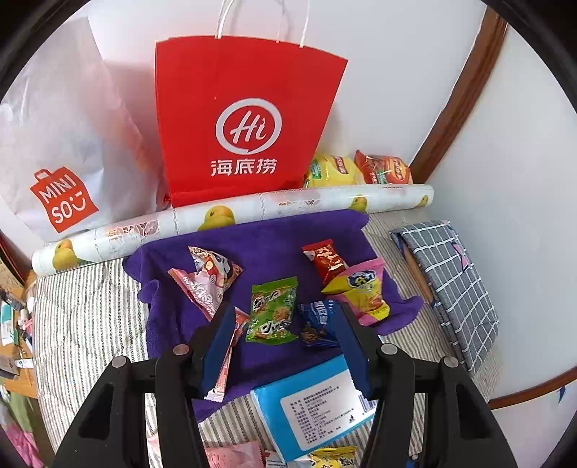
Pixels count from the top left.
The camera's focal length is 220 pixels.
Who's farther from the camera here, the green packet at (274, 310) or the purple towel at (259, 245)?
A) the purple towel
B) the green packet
A
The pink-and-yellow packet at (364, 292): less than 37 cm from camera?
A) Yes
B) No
A
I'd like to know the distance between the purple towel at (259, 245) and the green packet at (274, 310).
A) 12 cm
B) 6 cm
A
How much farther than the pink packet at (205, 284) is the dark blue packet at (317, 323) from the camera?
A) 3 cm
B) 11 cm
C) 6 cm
A
